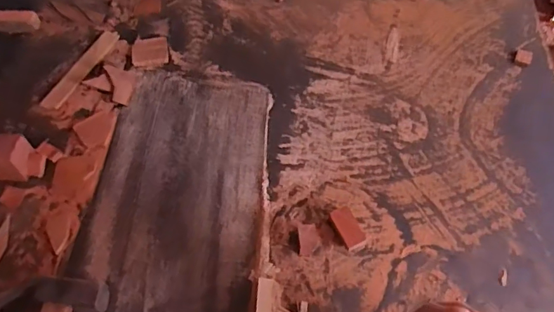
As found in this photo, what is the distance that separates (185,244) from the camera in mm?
596

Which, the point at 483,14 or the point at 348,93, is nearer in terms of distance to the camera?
the point at 348,93

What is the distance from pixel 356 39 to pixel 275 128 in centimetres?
22.1

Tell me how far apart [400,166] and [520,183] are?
0.535 feet

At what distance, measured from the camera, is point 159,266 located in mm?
581

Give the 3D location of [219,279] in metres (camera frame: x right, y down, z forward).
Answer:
(-0.070, 0.151, 0.575)

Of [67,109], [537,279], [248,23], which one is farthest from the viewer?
[248,23]

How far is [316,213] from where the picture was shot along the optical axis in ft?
2.03

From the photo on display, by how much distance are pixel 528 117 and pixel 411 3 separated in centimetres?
28.0

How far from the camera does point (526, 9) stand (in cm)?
80.8

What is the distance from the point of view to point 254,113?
709mm

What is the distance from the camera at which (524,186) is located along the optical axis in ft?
2.11

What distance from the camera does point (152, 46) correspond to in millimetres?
776

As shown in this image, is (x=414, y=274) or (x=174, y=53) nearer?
(x=414, y=274)

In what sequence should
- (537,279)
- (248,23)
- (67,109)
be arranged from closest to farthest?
(537,279), (67,109), (248,23)

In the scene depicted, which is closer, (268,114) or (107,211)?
(107,211)

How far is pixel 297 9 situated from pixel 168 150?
348 mm

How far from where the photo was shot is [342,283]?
22.55 inches

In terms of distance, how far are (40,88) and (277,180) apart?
1.316 feet

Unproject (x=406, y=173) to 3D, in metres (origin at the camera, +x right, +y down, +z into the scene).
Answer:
(0.179, 0.025, 0.654)

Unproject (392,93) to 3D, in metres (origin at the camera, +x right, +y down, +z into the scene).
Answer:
(0.178, -0.096, 0.727)

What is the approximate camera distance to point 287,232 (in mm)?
605

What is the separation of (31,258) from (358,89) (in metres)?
0.51
